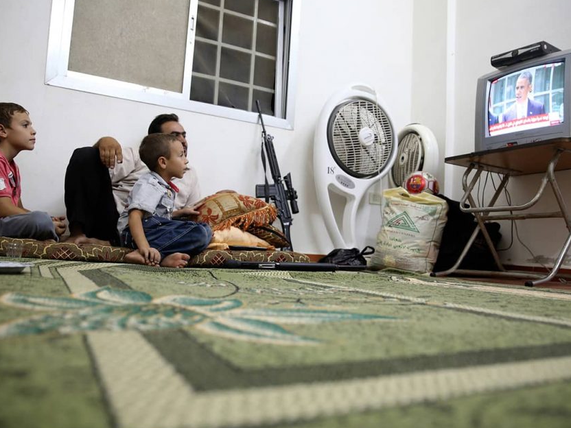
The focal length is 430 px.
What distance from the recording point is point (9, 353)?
0.35 metres

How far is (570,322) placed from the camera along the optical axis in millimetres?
664

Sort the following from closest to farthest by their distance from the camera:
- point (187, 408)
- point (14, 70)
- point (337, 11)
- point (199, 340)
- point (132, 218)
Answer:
point (187, 408) → point (199, 340) → point (132, 218) → point (14, 70) → point (337, 11)

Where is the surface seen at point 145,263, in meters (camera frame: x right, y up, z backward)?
(-0.50, -0.18, -1.57)

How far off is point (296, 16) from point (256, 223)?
5.22 feet

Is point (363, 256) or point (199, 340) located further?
point (363, 256)

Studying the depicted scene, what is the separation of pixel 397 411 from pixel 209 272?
3.79ft

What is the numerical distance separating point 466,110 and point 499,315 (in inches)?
101

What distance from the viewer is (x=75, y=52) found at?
226 centimetres

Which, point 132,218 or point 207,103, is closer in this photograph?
point 132,218

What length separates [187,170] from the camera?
2370 millimetres

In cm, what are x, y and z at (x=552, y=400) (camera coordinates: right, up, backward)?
(19, -13, -31)

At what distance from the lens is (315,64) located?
2953 mm

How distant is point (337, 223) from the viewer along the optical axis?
114 inches

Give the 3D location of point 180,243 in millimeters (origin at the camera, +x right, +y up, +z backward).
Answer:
(-406, -115, -1695)

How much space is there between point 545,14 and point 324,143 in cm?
148

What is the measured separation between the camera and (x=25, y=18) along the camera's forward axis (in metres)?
2.15

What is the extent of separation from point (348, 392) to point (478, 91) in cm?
239

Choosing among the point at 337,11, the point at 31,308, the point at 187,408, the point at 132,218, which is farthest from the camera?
the point at 337,11

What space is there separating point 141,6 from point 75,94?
63cm

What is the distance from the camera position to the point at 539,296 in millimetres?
1158

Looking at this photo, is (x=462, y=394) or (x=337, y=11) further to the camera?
(x=337, y=11)

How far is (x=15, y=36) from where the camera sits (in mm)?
2125
